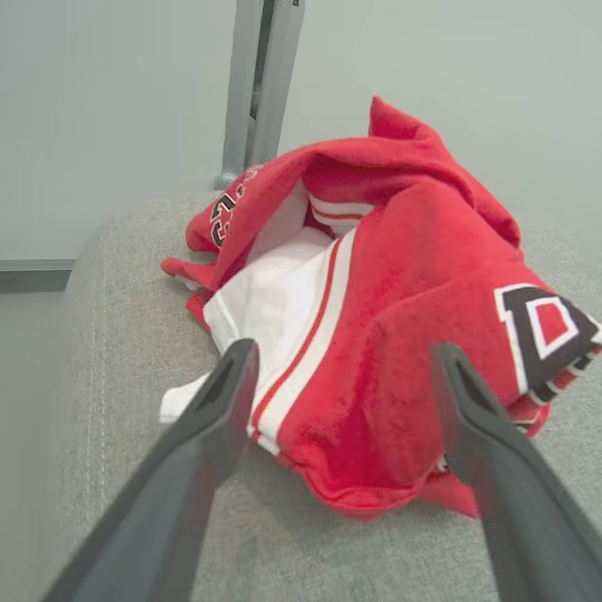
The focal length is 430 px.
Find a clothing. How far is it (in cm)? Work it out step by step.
Position in the image: (368, 267)
Opposite edges: (253, 439), (505, 210)
Size in the image = √((505 - 253)² + (439 - 210)²) = 341 px
Physical size ≈ 13.8 cm
Distance = focal length · physical size / size in the image = 430 · 13.8 / 341 = 17.4 cm
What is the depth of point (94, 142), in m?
0.562
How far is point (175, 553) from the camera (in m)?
0.067
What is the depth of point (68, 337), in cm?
28.7
